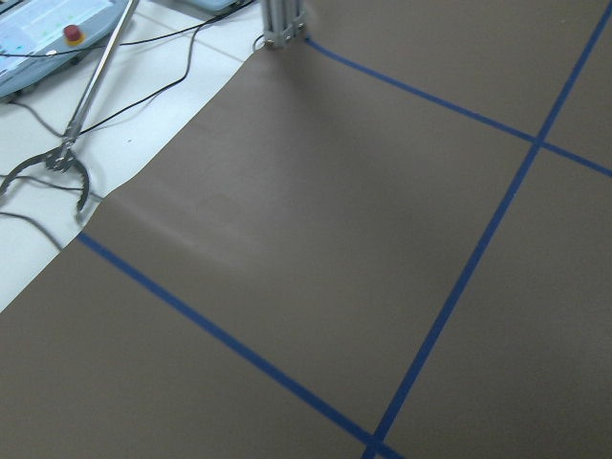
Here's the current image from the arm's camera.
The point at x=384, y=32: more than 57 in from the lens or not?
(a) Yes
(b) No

b

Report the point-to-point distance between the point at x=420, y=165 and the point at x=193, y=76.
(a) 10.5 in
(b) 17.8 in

b

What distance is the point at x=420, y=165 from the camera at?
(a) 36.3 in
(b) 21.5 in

b

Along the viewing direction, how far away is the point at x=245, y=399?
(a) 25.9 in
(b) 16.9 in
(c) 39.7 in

b

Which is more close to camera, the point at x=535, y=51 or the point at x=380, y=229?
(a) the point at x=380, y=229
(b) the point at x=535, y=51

a

